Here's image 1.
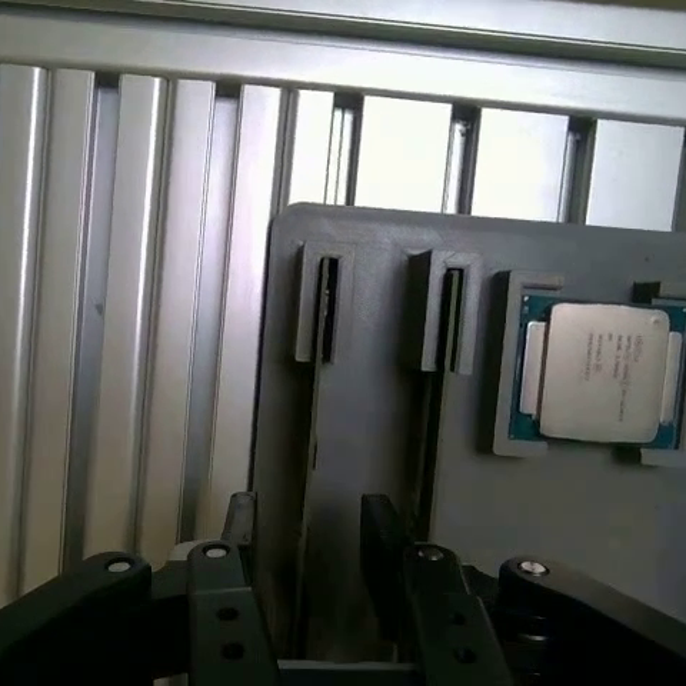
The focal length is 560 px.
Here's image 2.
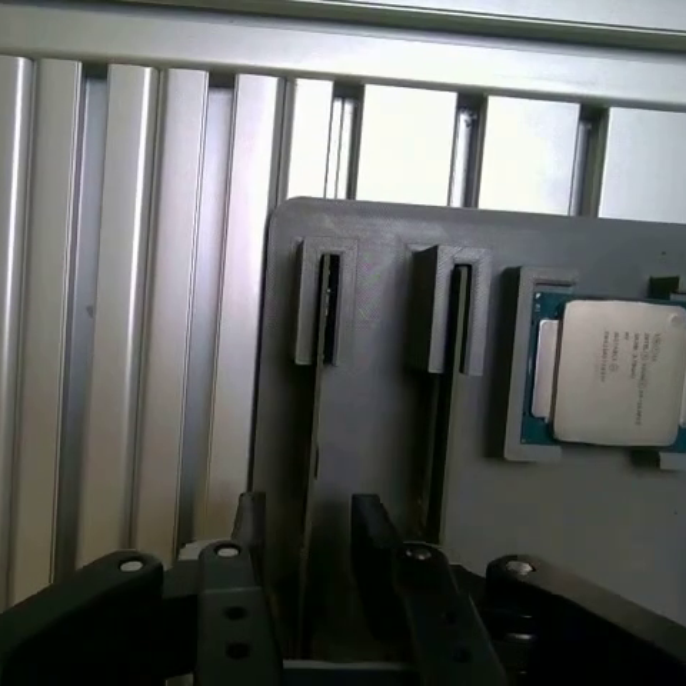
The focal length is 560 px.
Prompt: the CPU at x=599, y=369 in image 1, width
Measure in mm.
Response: 54 mm

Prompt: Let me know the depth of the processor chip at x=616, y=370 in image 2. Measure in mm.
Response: 161 mm

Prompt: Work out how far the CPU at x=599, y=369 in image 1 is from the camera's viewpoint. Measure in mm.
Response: 170 mm

